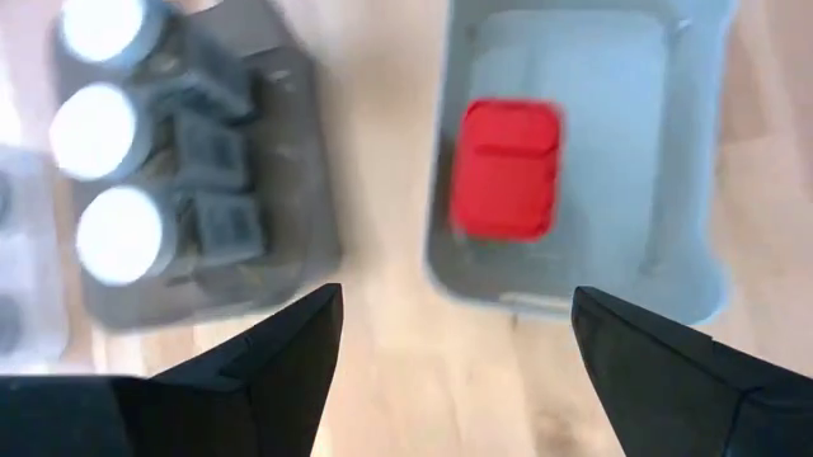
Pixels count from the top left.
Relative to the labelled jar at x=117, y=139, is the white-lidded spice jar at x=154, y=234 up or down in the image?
down
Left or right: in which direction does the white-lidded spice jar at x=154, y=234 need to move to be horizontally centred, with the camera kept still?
right
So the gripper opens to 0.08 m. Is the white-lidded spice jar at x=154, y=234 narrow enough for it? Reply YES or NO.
YES
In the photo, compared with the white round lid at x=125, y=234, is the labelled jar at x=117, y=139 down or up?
up
